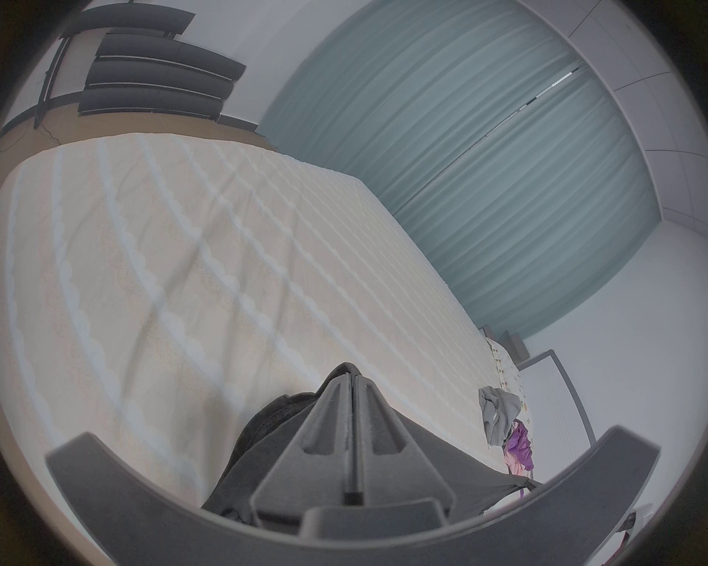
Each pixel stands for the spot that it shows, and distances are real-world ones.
Query: What is the direct line distance between the spot at pixel (433, 318) and the spot at pixel (270, 185)? Tell me briefly.
Result: Straight line: 0.626 m.
Query: Find the distance between the spot at pixel (404, 182) and the spot at pixel (364, 358). Tell me briefly.
Result: Roughly 1.430 m in a straight line.
Query: So how far away from us is the spot at pixel (433, 318) in this picture? Tell me briefly.
Result: The depth is 0.628 m.
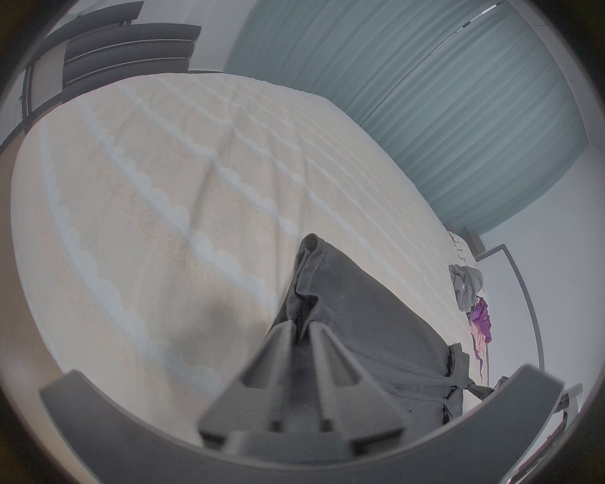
Query: What is the direct line distance between the spot at pixel (434, 216) and the spot at pixel (247, 298)? Tell me briefly.
Result: Straight line: 1.290 m.
Query: Find the distance between the spot at pixel (241, 226) and the spot at pixel (399, 267). Tell me briefly.
Result: Roughly 0.283 m in a straight line.
Query: So how far away from us is the spot at pixel (242, 303) in this picture? Tell me briefly.
Result: The depth is 0.116 m.
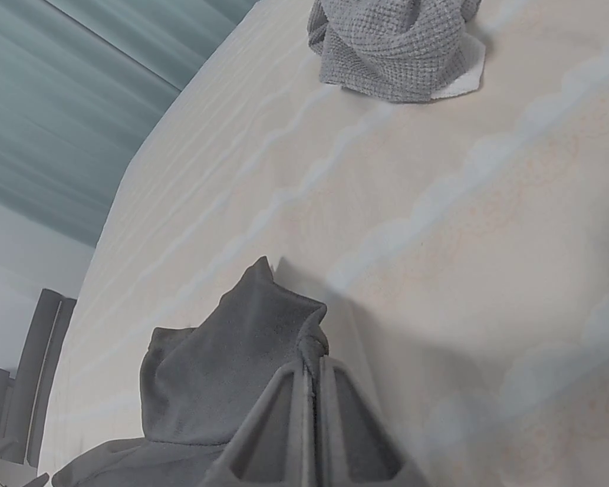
Query: What is the direct line distance between the spot at pixel (285, 141) and the spot at pixel (215, 78)? Tell me briefly.
Result: Straight line: 0.525 m.
Query: Find the distance between the spot at pixel (223, 72) and the spot at pixel (433, 16). Tell me briefly.
Result: Roughly 0.600 m in a straight line.
Query: So how far away from us is the spot at pixel (91, 170) in this picture? Tell me briefly.
Result: The depth is 1.649 m.
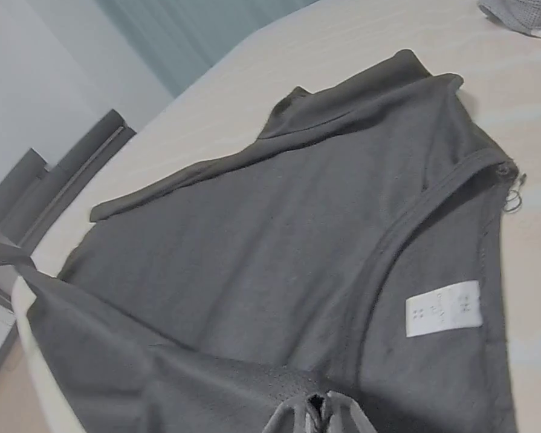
Query: What is the direct line distance between the spot at pixel (511, 208) and the spot at pixel (69, 2)? Tell me briefly.
Result: Straight line: 2.847 m.
Query: Find the distance between the spot at pixel (489, 84) and the spot at pixel (453, 127). Tell me briefly.
Result: Roughly 0.096 m in a straight line.
Query: So how far away from us is the spot at pixel (236, 340) in this picture? Tell me briefly.
Result: The depth is 0.168 m.
